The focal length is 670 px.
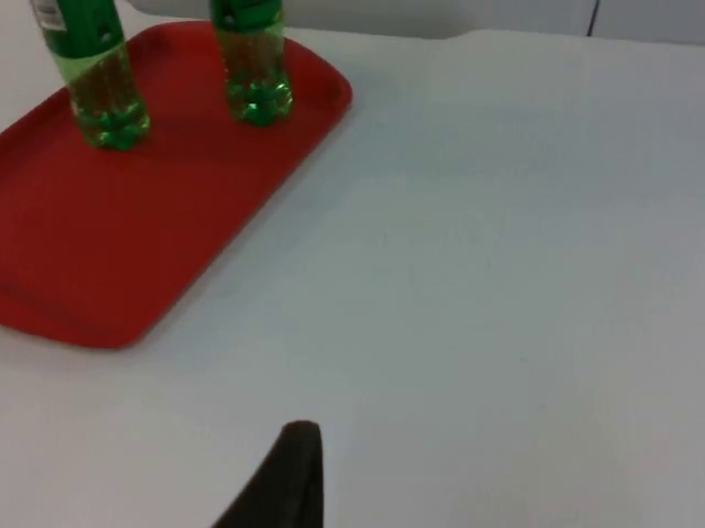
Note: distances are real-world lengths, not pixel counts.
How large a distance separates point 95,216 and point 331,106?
0.238m

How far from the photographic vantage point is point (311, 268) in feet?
1.695

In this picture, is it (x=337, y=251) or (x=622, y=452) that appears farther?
(x=337, y=251)

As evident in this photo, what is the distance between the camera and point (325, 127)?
2.029ft

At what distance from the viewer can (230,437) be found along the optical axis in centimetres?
42.7

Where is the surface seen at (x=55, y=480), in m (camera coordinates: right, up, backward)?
(-0.180, -0.120, -0.413)

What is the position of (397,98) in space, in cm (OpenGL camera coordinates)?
(4.4, 18.0, -65.4)

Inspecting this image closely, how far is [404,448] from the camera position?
0.418 m

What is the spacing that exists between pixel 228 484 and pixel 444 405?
0.473 ft

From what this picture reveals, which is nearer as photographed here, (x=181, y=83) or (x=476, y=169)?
(x=476, y=169)

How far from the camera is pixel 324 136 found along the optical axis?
616 millimetres

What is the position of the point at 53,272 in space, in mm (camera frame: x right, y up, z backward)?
(-228, 8, -519)

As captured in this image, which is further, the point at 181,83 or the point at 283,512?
the point at 181,83

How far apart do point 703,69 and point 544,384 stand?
0.415 metres

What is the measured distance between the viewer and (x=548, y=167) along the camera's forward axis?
581 millimetres

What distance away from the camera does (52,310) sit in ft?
1.617

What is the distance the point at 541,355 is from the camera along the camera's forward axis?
45.8 cm

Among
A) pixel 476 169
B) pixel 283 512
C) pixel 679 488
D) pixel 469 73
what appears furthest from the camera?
pixel 469 73

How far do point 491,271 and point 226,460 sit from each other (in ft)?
0.778

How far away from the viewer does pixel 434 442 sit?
420 millimetres

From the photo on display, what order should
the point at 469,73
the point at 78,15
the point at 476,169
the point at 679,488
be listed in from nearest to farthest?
the point at 679,488, the point at 78,15, the point at 476,169, the point at 469,73

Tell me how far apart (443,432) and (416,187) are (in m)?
0.230

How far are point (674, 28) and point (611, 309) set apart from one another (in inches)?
14.59
